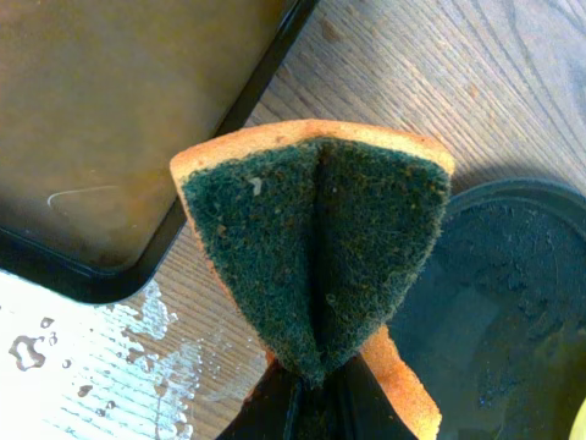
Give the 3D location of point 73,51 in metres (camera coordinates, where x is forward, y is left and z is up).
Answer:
(0.213, 0.114, 0.088)

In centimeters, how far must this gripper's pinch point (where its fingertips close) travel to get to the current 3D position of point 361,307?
2.6

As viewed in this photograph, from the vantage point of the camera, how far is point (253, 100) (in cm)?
23.5

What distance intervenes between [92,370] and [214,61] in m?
0.191

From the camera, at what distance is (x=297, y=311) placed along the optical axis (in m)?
0.079

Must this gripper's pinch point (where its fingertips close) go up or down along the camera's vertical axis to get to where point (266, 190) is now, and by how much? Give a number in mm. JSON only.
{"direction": "up", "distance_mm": 40}

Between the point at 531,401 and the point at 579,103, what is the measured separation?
27.5 cm

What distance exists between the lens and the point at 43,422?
0.225 metres

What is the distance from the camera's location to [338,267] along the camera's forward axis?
0.080 metres

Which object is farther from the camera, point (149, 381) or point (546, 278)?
point (546, 278)

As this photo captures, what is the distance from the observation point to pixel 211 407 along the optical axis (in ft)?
0.836

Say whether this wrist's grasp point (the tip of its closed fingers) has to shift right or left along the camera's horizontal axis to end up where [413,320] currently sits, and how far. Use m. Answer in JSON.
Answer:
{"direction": "right", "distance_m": 0.086}

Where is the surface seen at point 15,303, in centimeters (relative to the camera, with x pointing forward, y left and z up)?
(21.6, 14.6, -4.4)

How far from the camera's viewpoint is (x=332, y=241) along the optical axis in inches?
3.16

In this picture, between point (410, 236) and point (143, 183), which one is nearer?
point (410, 236)

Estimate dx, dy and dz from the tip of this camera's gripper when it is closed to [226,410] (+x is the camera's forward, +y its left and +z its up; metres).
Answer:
(0.163, 0.048, -0.089)

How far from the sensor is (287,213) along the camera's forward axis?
0.256 ft

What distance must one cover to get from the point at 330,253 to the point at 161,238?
167mm

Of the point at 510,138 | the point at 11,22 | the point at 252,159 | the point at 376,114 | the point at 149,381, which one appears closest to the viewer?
the point at 252,159

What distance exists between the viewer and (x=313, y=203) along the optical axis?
8.2 centimetres

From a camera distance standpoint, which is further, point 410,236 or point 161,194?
point 161,194

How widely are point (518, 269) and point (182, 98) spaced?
295mm

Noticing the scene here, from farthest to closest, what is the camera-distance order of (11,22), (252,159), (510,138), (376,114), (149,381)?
(510,138), (376,114), (149,381), (11,22), (252,159)

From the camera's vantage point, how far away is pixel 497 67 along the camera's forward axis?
30.9cm

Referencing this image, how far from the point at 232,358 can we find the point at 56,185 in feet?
0.471

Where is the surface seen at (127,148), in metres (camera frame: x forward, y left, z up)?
(0.225, 0.091, 0.040)

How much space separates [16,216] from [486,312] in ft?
1.085
